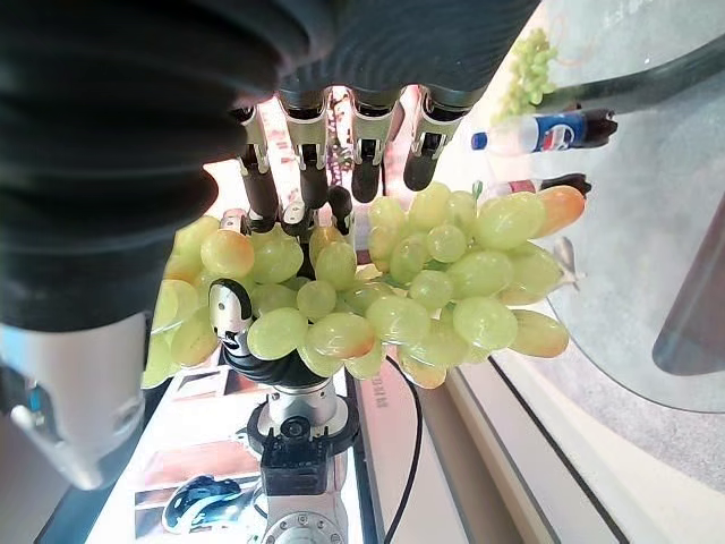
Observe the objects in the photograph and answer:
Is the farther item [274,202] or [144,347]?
[274,202]

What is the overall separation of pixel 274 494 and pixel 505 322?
0.20 m

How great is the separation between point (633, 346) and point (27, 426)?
2.749 feet

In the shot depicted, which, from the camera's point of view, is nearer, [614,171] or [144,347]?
[144,347]

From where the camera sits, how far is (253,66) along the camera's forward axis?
0.06 m

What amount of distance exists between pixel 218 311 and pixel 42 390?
0.294 feet

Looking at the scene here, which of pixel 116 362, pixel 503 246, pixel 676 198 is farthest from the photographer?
pixel 676 198

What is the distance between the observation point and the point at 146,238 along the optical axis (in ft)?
0.20

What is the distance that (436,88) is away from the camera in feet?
0.31

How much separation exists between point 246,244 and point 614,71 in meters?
0.75

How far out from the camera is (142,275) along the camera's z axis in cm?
6.6

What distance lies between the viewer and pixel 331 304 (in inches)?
6.20

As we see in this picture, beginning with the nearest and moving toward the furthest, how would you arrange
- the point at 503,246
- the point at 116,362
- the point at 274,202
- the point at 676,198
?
the point at 116,362
the point at 503,246
the point at 274,202
the point at 676,198

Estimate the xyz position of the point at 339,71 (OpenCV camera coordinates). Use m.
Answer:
(-0.001, -0.049, 0.079)

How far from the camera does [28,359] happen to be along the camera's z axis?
61 mm

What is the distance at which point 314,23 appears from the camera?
2.50 inches

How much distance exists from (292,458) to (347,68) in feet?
0.69

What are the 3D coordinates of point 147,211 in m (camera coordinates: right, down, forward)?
(-0.034, -0.013, 0.060)

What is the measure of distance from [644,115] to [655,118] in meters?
0.02

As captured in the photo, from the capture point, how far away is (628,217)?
2.006 ft

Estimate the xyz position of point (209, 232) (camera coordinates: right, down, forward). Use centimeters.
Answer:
(-6.0, -2.5, 15.5)

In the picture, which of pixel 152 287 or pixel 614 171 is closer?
pixel 152 287

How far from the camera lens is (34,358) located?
2.42 inches
